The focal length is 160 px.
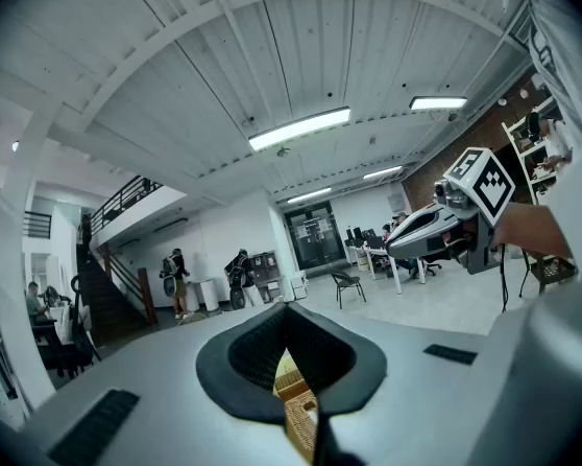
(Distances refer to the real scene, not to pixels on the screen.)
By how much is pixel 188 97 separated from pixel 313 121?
4.458ft

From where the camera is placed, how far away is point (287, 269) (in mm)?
3897

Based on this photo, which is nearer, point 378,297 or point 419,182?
point 378,297

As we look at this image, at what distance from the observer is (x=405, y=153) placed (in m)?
3.759

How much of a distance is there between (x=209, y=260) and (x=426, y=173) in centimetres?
711.8

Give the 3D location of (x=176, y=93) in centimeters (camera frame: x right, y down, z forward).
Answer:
(-110.1, -134.5, 98.0)

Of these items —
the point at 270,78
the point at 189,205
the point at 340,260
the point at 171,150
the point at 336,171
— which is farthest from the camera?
the point at 340,260

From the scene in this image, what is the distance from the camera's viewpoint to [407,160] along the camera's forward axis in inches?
157.20

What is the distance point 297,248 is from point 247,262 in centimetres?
234.0

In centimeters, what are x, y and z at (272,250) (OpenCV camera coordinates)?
(-42.2, 40.3, 362.3)

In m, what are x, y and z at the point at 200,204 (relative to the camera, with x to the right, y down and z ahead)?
(-2.312, -0.723, 3.640)

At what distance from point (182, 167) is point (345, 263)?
5.074 meters

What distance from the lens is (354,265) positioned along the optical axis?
511.7cm

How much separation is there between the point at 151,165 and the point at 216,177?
1111mm

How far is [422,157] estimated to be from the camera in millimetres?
3927

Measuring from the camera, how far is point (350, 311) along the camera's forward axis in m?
2.403

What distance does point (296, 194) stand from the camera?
4.446 m

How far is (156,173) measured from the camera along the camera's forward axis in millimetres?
1716

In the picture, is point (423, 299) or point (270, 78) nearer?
point (270, 78)

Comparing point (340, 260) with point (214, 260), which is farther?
point (340, 260)

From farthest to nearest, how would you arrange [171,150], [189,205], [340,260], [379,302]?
[340,260] > [189,205] > [379,302] > [171,150]

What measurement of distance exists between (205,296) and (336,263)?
12.891ft

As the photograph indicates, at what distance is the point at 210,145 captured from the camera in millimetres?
1901
